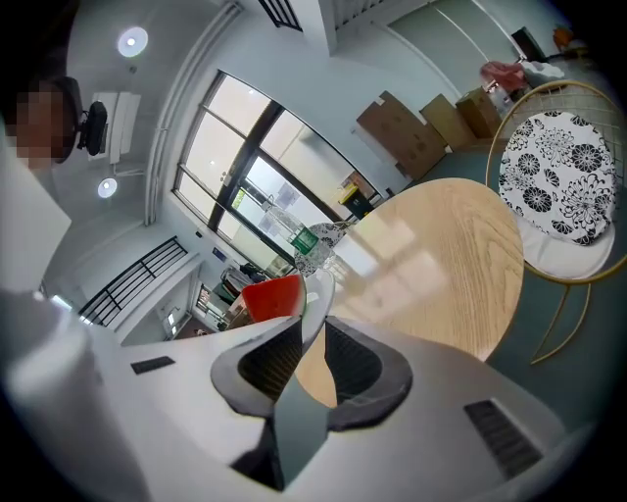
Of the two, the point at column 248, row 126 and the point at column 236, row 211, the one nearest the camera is the point at column 248, row 126.
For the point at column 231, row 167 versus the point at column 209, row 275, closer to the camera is the point at column 231, row 167.
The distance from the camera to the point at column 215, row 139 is 2.52 m.
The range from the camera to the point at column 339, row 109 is 1.73 m.
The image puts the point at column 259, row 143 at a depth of 2.48 m.
